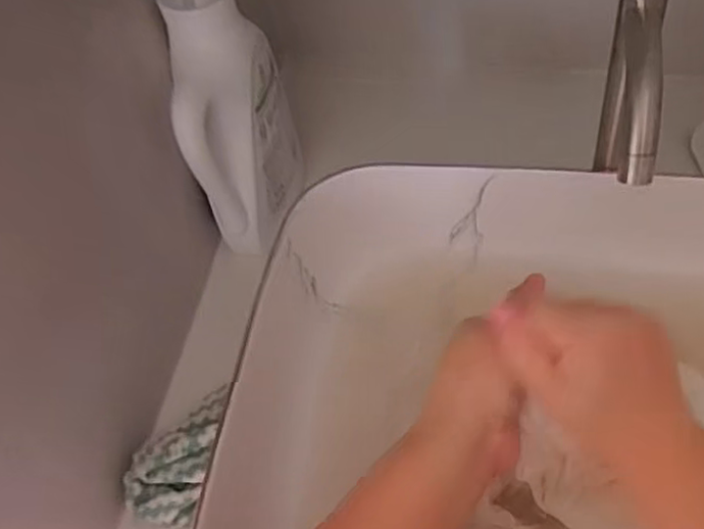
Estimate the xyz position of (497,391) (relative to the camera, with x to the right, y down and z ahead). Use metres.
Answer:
(0.076, 0.067, 0.343)

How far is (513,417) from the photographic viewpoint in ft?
1.148

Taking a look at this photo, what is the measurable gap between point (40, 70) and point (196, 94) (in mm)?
104

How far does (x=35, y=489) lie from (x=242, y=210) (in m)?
0.309

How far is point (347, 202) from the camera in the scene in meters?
0.579

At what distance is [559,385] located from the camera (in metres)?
0.330

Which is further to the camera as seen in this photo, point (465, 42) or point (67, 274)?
point (465, 42)

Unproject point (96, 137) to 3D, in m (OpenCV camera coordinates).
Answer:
(-0.196, -0.095, 0.637)

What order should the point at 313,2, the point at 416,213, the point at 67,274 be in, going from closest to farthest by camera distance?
the point at 416,213 → the point at 67,274 → the point at 313,2

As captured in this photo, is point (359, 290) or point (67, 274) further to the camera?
point (67, 274)

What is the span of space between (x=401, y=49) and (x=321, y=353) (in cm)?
45.7

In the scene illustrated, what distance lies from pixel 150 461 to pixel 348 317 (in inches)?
7.52

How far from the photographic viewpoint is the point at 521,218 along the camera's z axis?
1.911 feet

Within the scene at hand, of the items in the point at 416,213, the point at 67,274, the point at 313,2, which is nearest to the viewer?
the point at 416,213

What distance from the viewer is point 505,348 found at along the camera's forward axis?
0.341 metres

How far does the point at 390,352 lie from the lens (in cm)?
61.2

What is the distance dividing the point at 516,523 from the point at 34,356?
1.449 feet

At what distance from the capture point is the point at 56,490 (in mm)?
674

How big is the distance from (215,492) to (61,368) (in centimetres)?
30.5

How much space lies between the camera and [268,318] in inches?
20.28

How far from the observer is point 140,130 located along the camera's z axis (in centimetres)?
65.9

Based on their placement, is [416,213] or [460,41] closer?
[416,213]

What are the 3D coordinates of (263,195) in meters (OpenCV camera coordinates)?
(-0.073, -0.057, 0.677)
